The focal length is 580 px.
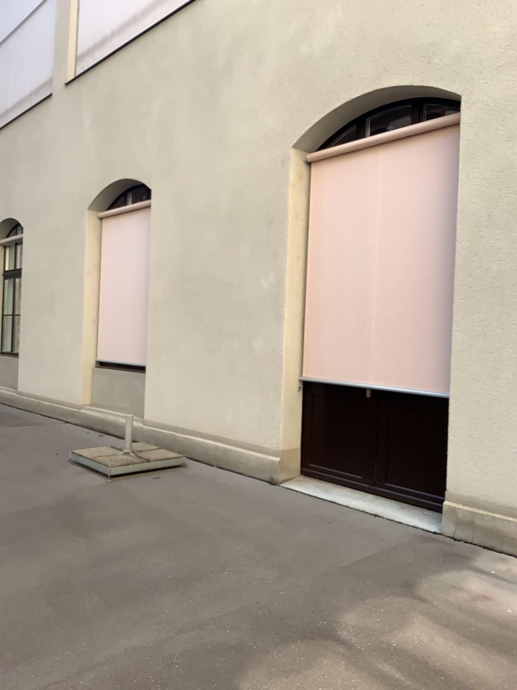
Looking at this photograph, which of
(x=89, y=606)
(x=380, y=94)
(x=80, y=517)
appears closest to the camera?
(x=89, y=606)

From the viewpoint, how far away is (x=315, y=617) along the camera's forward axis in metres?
2.84

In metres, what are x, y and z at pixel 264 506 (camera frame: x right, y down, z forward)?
(0.03, 1.30, 4.61)

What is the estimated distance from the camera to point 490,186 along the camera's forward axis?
3.96 m

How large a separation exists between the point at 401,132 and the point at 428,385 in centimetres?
208

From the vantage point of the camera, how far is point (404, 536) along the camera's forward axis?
13.3ft

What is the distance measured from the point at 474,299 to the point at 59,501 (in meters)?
3.45

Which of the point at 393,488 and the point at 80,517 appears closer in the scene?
the point at 80,517

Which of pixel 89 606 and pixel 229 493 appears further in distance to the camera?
pixel 229 493

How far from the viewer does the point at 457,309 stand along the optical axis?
4086 millimetres

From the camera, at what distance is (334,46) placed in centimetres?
497

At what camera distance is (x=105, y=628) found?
269cm

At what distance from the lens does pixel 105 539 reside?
3.78 meters

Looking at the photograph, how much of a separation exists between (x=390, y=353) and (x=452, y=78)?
2.12 metres

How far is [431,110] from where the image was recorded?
465 cm

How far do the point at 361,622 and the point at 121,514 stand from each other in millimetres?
2101

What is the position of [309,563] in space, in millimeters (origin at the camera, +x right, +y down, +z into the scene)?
(304, 1336, 3510)

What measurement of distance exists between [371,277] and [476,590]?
261 centimetres

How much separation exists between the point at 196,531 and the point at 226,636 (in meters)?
1.36

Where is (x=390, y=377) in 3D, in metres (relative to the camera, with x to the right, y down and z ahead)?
(1.07, 0.28, 4.75)

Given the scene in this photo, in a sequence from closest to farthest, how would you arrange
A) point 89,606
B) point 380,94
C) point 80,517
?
1. point 89,606
2. point 80,517
3. point 380,94

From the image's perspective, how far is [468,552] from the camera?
12.4 ft
